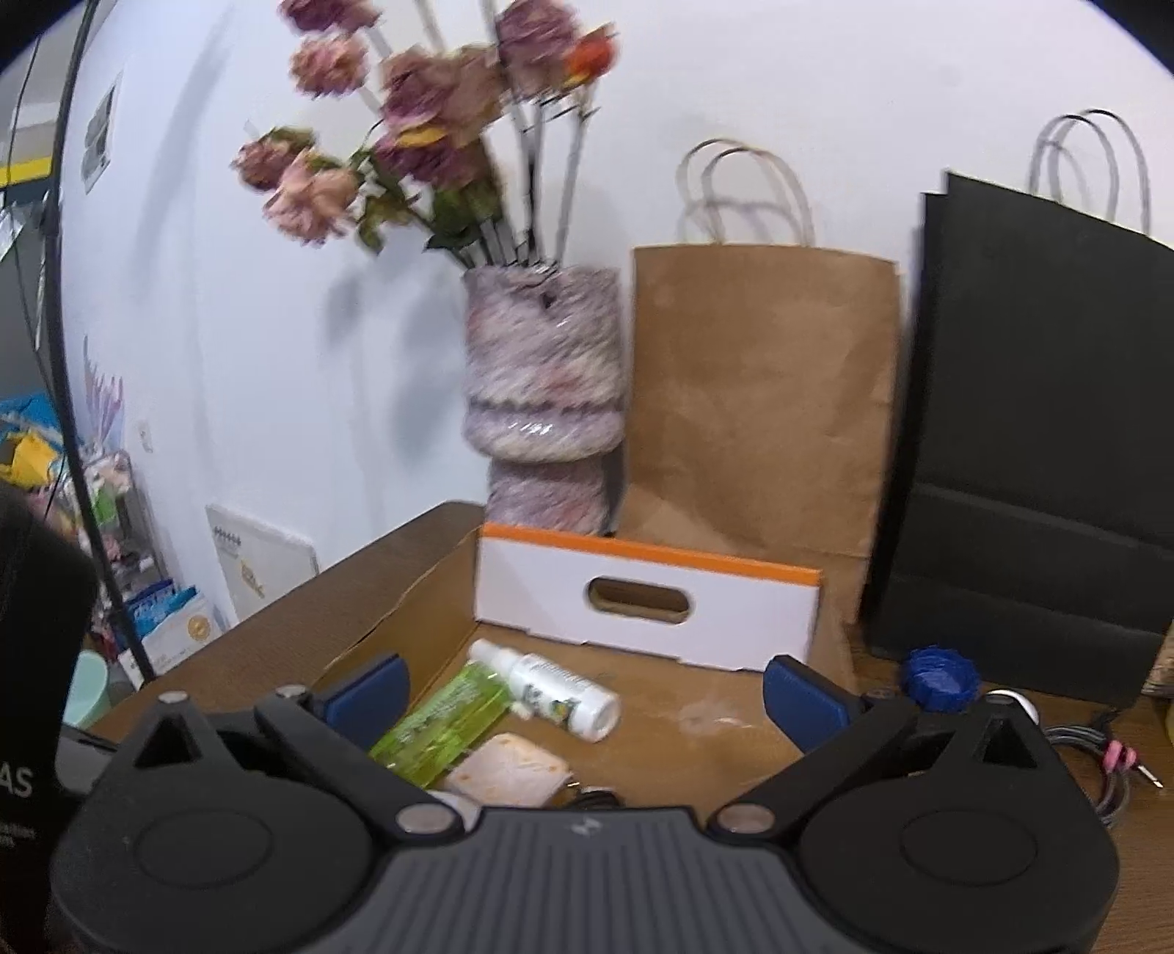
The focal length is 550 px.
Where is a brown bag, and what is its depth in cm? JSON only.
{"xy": [764, 349], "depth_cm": 36.5}
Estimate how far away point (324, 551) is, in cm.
82.0
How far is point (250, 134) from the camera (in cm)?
57.1
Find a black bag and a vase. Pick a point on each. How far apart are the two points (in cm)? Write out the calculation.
Black bag: at (1025, 541), depth ~ 27.3 cm
Vase: at (544, 356), depth ~ 38.2 cm
Gap in the image plane ~ 34.6 cm
Depth gap = 38.2 - 27.3 = 10.9 cm
Straight-line distance = sqrt(gap in the image plane**2 + depth gap**2) = sqrt(34.6**2 + 10.9**2) = 36.3 cm
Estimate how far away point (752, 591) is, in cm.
32.2
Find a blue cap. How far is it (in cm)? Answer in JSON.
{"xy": [939, 680], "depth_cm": 29.2}
